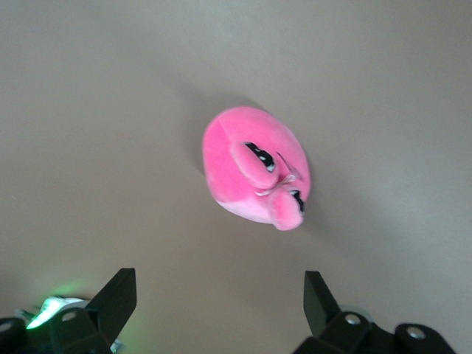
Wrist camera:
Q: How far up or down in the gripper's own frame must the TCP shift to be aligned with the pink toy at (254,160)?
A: up 7.0 centimetres
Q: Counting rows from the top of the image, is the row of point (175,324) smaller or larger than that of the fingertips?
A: larger
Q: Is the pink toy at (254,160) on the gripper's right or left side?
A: right
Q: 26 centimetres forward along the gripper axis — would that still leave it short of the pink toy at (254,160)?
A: no
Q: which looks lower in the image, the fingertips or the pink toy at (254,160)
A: the fingertips
